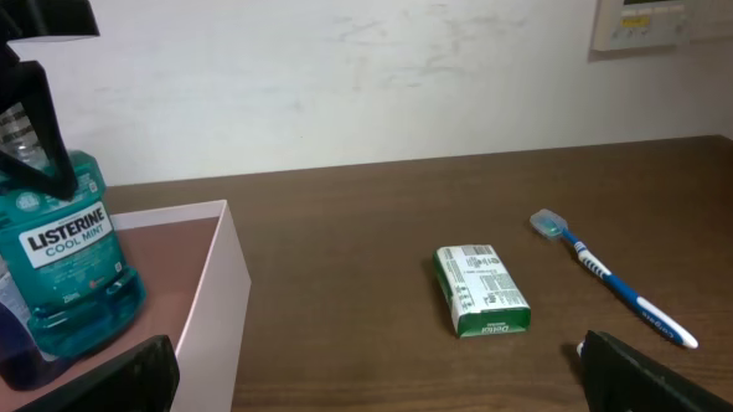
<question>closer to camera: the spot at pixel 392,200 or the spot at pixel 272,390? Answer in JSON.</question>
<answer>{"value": "spot at pixel 272,390"}</answer>
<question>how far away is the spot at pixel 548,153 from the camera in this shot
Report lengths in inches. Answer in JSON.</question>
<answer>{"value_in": 24.3}</answer>
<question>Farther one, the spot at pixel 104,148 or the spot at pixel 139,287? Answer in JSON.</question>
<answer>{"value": "spot at pixel 104,148"}</answer>
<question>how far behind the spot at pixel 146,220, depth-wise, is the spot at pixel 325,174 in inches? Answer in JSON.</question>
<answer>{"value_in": 10.6}</answer>
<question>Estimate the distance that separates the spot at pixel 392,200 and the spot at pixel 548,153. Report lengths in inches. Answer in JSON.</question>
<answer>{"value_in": 10.8}</answer>
